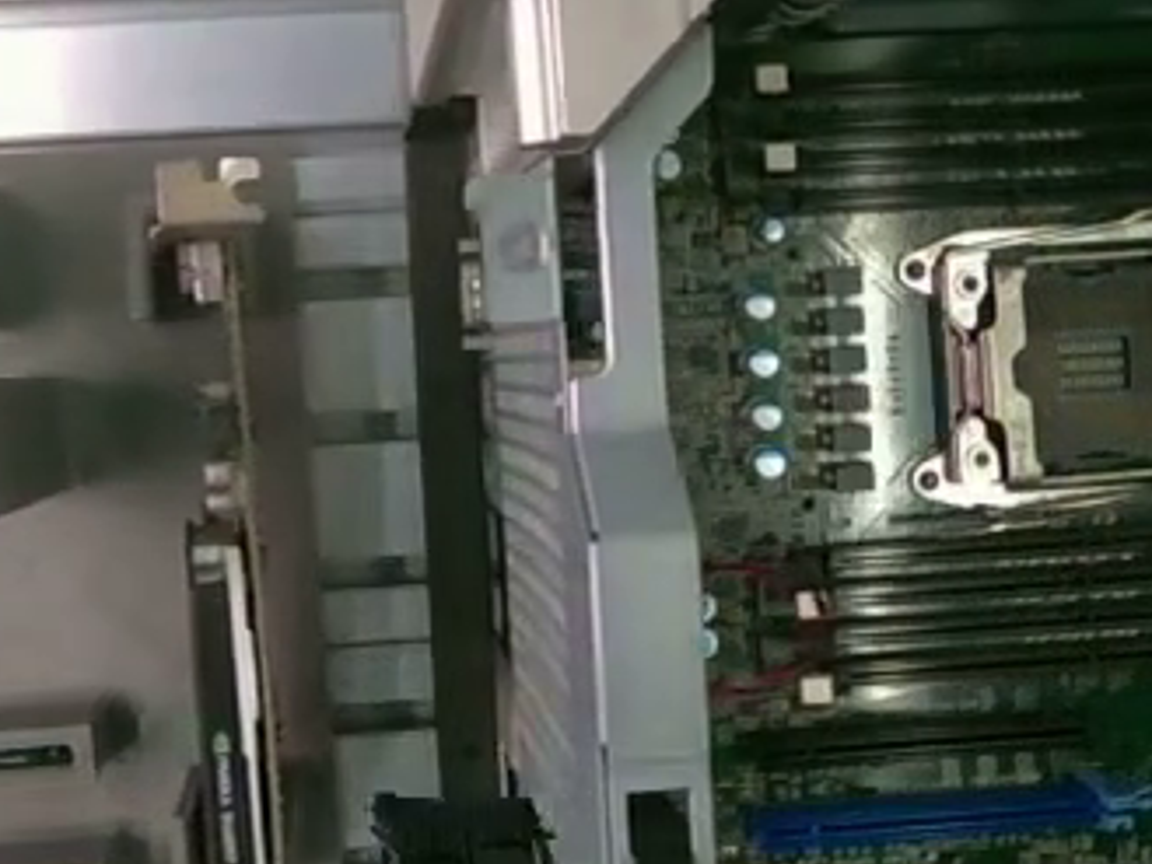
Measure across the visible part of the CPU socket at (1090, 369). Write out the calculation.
Physical span ≈ 7.5 cm
Edges: (1083, 225), (1098, 504)
Span in pixels = √((1098 - 1083)² + (504 - 225)²) = 279 px
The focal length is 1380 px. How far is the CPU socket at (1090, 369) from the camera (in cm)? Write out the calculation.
Depth = focal length × physical span / span in pixels = 1380 × 7.5 / 279 = 37.1 cm
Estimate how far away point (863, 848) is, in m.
0.36
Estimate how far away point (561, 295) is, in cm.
23.0
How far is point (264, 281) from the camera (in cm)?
38.1
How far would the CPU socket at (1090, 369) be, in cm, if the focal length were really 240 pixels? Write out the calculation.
Depth = focal length × physical span / span in pixels = 240 × 7.5 / 279 = 6.5 cm
